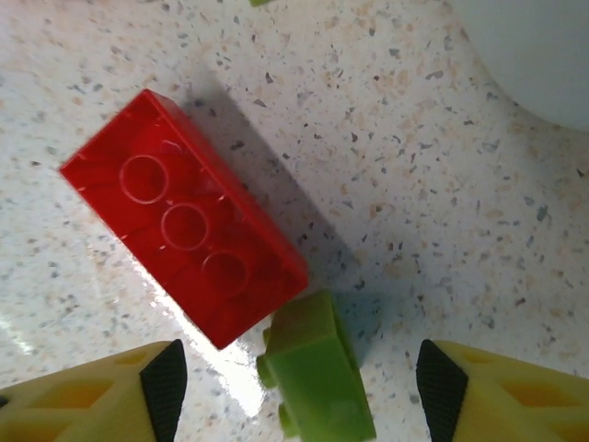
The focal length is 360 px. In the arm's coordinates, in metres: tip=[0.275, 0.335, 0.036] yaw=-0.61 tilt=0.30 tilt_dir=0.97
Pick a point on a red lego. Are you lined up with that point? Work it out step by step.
Red lego: pixel (148, 172)
Where the gripper would land: (301, 358)
Error right in the image ≈ -0.038 m
Error up in the image ≈ 0.048 m
Image right, in the arm's axes = (cos(yaw), sin(yaw)) = (cos(-0.61), sin(-0.61)) = (0.820, -0.573)
Image up, in the arm's axes = (-sin(yaw), cos(yaw)) = (0.573, 0.820)
Move = error right × image right + error up × image up = -0.038 × (0.820, -0.573) + 0.048 × (0.573, 0.820) = (-0.004, 0.061) m
New position = tip + move = (0.275, 0.335) + (-0.004, 0.061) = (0.271, 0.396) m
Length of the move = √((-0.004)² + 0.061²) = 0.061 m
Lined up (within 0.02 m)? 0.061 ≥ 0.02, so no
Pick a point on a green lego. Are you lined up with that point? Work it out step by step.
Green lego: pixel (309, 361)
Where the gripper would land: (301, 358)
Error right in the image ≈ 0.002 m
Error up in the image ≈ 0.002 m
Image right, in the arm's axes = (cos(yaw), sin(yaw)) = (cos(-0.61), sin(-0.61)) = (0.820, -0.573)
Image up, in the arm's axes = (-sin(yaw), cos(yaw)) = (0.573, 0.820)
Move = error right × image right + error up × image up = 0.002 × (0.820, -0.573) + 0.002 × (0.573, 0.820) = (0.003, 0.000) m
New position = tip + move = (0.275, 0.335) + (0.003, 0.000) = (0.278, 0.335) m
Length of the move = √(0.003² + 0.000²) = 0.003 m
Lined up (within 0.02 m)? 0.003 < 0.02, so yes
